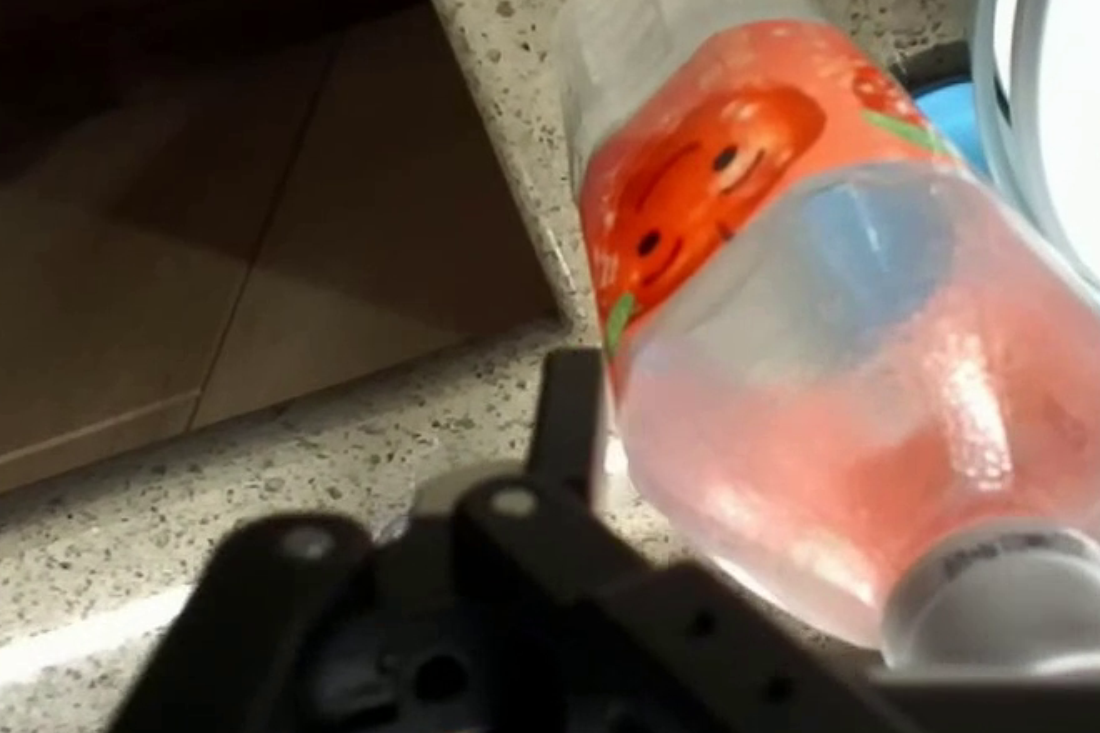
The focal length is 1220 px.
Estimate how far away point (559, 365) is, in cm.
15.0
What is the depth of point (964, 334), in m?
0.183
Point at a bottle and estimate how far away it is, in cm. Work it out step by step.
Pixel: (887, 395)
Edge pixels: (652, 502), (989, 192)
Size in the image = sqrt((989 - 652)^2 + (502 - 192)^2) = 458 px
True size: about 7.5 cm
Depth = focal length * true size / size in the image = 1220 * 7.5 / 458 = 20.0 cm
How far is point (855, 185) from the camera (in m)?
0.199
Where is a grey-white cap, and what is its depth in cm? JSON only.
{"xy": [1005, 603], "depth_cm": 16.0}
